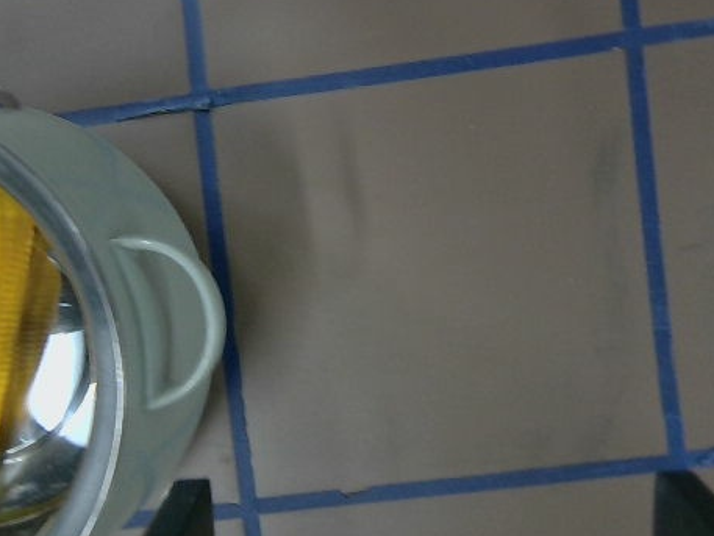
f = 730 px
more distant: the spot at pixel (x=232, y=313) or the spot at pixel (x=157, y=350) = The spot at pixel (x=232, y=313)
the spot at pixel (x=606, y=158) depth estimate = 393 millimeters
relative depth the spot at pixel (x=36, y=414) wrt the spot at pixel (x=122, y=358) = 107 millimeters
camera depth of the spot at pixel (x=686, y=388) = 403 millimeters
the spot at pixel (x=399, y=16) depth = 395 millimeters
dist the spot at pixel (x=606, y=158) to the spot at pixel (x=232, y=313) = 228 millimeters
